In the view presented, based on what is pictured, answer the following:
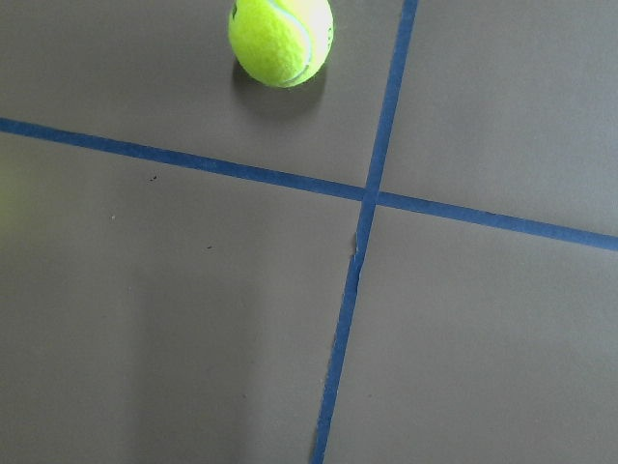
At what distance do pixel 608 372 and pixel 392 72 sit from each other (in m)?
0.279

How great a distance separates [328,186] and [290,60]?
0.096 m

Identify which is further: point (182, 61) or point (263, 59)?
point (182, 61)

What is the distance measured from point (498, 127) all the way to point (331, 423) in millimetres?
255

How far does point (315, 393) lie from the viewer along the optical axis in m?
0.340

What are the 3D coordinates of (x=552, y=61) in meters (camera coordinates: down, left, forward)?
(-0.123, -0.178, 0.324)

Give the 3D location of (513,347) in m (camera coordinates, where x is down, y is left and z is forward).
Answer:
(0.089, -0.154, 0.336)

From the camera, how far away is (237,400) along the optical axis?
1.118 feet

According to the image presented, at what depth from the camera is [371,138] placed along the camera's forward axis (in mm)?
328

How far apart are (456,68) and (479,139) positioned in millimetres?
55

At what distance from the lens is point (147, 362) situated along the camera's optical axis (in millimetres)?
339

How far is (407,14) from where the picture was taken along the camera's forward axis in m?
0.322

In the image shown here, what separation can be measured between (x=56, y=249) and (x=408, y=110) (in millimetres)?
283

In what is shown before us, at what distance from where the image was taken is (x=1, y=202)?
13.12 inches

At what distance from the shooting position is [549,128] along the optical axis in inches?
12.85

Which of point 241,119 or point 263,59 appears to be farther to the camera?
point 241,119

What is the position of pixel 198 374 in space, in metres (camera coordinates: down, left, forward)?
(0.110, 0.084, 0.340)

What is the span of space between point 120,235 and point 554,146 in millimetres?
329

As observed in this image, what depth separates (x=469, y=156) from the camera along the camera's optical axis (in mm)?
328

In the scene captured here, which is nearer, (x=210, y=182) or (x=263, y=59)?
(x=263, y=59)

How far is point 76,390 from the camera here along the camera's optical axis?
1.119 ft
